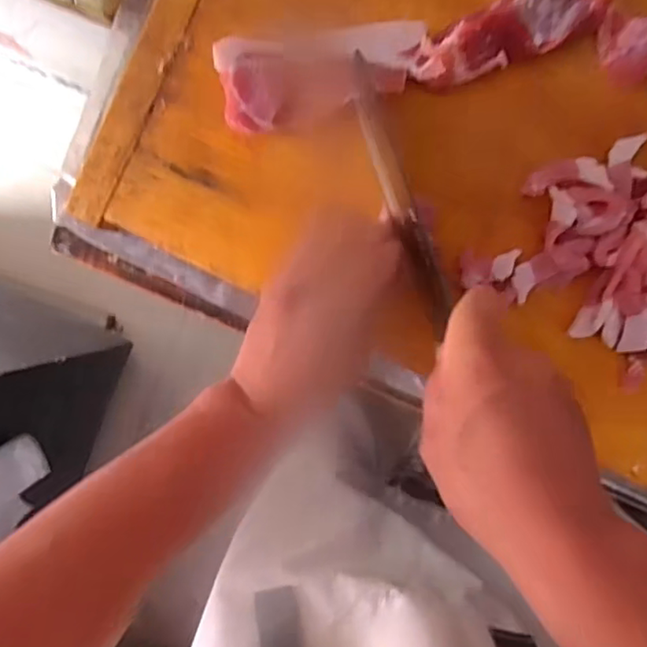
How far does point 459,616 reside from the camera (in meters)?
0.457

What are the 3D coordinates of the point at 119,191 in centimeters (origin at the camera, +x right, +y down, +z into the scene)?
(-14.8, -9.6, 44.7)

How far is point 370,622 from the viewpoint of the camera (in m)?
0.466

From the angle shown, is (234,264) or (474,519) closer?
(474,519)

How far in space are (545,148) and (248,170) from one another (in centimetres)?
20.3

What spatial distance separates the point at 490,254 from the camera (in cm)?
41.8

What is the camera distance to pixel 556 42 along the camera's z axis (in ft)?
1.312

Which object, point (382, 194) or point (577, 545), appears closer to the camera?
point (577, 545)

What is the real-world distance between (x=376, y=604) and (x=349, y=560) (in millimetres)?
97

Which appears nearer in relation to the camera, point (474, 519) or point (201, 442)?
point (474, 519)

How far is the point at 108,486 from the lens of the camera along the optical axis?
1.110ft

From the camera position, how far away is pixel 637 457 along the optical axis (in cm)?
42.1

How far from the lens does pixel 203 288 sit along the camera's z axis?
480 mm

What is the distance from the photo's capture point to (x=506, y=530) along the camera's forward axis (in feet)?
0.912

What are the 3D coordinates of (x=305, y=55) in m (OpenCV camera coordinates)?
(-0.012, -0.173, 0.399)

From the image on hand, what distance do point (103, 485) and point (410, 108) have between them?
0.993ft

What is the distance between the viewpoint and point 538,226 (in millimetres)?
415

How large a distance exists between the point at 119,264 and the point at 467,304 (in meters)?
0.291

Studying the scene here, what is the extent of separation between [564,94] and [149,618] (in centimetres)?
135.4

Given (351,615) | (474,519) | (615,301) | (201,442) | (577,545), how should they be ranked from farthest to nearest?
(351,615) → (615,301) → (201,442) → (474,519) → (577,545)

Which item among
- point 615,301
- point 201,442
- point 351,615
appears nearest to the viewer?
point 201,442

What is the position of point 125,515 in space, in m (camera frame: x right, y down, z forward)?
(-0.107, 0.104, 0.333)

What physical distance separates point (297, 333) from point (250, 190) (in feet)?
0.430
